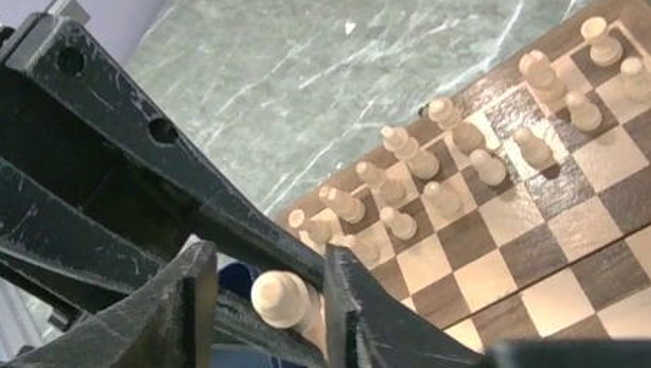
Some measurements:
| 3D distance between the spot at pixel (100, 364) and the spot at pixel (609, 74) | 36.3 cm. |
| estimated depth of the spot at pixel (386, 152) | 45.0 cm. |
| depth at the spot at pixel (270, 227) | 18.9 cm. |
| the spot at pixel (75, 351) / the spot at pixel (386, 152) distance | 37.7 cm. |
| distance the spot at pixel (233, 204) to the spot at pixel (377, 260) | 24.3 cm. |
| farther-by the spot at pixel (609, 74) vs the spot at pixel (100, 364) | 29.4 cm. |
